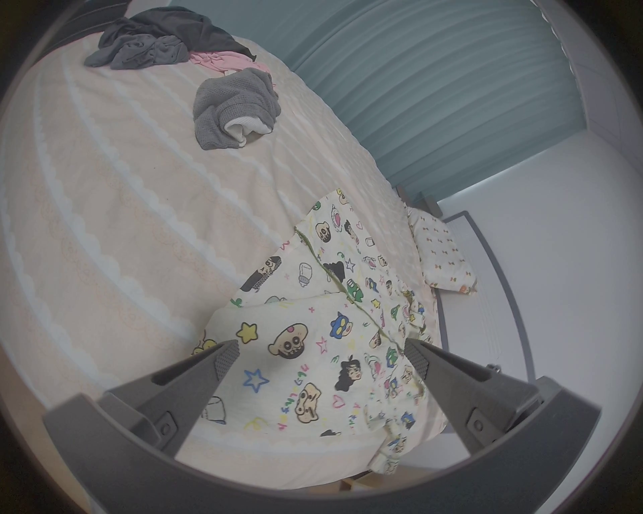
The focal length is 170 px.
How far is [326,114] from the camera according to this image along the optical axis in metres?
0.737

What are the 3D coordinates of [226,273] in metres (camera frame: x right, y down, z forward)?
(-0.098, 0.018, 0.169)

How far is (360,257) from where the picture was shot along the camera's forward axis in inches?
15.13

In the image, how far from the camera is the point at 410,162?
4.232ft

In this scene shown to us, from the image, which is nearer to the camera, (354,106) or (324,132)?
(324,132)

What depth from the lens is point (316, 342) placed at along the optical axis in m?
0.214

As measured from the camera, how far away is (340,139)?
2.325 ft

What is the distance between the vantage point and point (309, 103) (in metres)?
0.639

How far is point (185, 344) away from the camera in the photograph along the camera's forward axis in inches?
4.53

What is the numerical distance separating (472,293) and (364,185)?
35.21 inches

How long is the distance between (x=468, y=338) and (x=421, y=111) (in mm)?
1547

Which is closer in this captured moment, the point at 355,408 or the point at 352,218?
the point at 355,408

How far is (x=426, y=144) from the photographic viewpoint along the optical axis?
112.5 cm

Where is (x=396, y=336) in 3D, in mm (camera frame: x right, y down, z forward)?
(184, 192, 374)

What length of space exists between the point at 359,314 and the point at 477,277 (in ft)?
3.441

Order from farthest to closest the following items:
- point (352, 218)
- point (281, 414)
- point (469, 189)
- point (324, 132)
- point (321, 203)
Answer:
point (469, 189) → point (324, 132) → point (352, 218) → point (321, 203) → point (281, 414)

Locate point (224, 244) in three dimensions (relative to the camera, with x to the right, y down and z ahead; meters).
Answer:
(-0.106, -0.013, 0.177)

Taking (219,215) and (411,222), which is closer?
(219,215)

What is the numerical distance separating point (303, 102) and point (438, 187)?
147.7 cm

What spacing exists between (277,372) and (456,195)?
1.914m

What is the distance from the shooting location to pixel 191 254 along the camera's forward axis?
14.8cm

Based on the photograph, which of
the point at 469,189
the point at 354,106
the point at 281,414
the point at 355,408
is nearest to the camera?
the point at 281,414

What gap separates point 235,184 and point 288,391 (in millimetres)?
265
